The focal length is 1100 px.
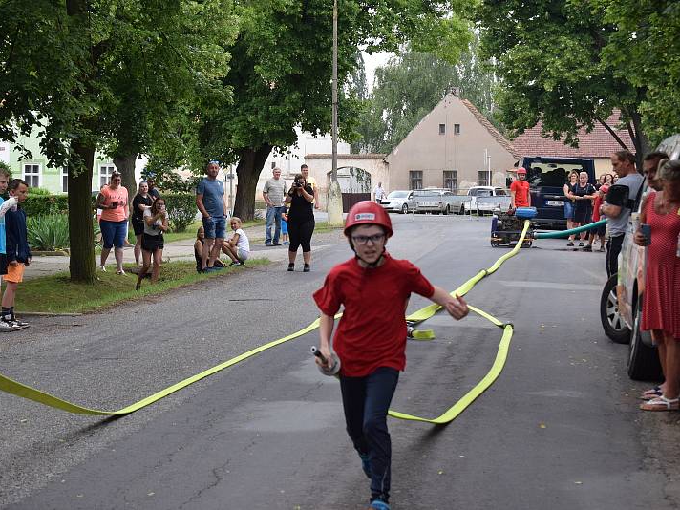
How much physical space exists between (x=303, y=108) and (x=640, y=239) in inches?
1334

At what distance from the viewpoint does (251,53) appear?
40.0m

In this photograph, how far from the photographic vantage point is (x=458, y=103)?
78.5 m

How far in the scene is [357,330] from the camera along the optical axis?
18.2 feet

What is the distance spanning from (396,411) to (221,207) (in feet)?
40.8

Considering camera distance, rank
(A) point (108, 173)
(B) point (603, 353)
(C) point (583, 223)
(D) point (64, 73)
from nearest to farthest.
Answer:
(B) point (603, 353) → (D) point (64, 73) → (C) point (583, 223) → (A) point (108, 173)

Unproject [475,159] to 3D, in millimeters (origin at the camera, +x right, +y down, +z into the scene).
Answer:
(9666, -6865, 79087)

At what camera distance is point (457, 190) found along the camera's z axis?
7751cm

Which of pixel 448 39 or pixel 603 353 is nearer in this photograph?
pixel 603 353

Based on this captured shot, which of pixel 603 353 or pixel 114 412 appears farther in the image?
pixel 603 353

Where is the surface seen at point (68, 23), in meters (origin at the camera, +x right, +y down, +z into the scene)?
(-3.84, -3.27, 15.56)

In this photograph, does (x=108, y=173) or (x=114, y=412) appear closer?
(x=114, y=412)

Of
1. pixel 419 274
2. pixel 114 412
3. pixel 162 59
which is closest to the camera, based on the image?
pixel 419 274

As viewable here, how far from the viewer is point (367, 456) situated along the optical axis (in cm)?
561

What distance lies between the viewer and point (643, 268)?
8.67 meters

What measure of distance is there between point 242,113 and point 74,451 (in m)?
35.1

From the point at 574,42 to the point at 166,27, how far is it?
24802 mm

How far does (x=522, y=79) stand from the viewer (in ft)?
136

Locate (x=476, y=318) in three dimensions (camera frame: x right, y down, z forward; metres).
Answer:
(1.62, 0.75, 13.13)

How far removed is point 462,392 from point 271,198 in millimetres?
18508

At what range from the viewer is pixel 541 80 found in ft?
135

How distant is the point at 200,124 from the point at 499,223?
17026mm

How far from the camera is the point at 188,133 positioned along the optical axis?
37832 mm
